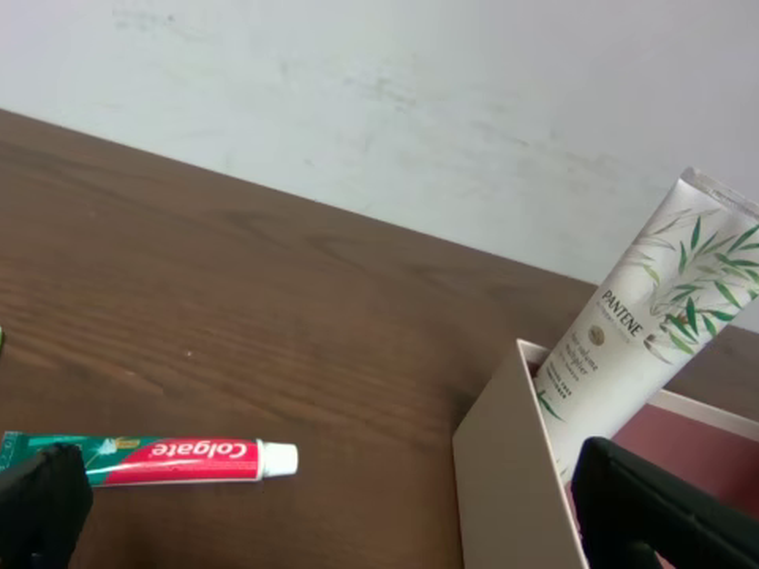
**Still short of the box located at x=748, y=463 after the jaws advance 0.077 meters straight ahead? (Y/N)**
Y

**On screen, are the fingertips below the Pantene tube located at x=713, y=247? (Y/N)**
Y.

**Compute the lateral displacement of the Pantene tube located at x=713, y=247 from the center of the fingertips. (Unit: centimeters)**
Maybe 16.6 centimeters to the right.

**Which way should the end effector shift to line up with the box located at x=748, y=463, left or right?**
Looks like right.

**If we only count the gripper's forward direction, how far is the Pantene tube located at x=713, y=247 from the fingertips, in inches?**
Approximately 5.0 inches.

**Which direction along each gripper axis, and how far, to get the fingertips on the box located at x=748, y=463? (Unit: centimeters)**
Move 28.0 centimeters to the right, 17.7 centimeters down and 17.6 centimeters forward.

